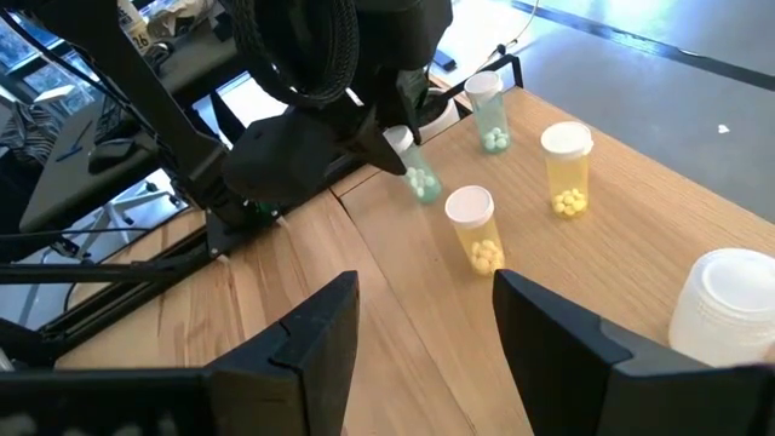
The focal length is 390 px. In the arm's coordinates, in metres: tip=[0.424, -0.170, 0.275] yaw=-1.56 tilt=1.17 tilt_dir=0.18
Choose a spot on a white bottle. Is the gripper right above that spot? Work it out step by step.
White bottle: pixel (727, 302)
Going straight down, the gripper lands at: (510, 426)
Offset right in the image ≈ 0.092 m
Offset up in the image ≈ 0.016 m
Image right, in the arm's axes = (cos(yaw), sin(yaw)) = (cos(-1.56), sin(-1.56)) = (0.011, -1.000)
Image up, in the arm's axes = (-sin(yaw), cos(yaw)) = (1.000, 0.011)
Move = offset right · image right + offset up · image up = 0.092 · (0.011, -1.000) + 0.016 · (1.000, 0.011) = (0.017, -0.092) m
Target = tip + move = (0.424, -0.170) + (0.017, -0.092) = (0.441, -0.262) m
Length of the move = √(0.017² + (-0.092)²) = 0.094 m
Lined up (within 0.02 m)? 0.094 ≥ 0.02, so no
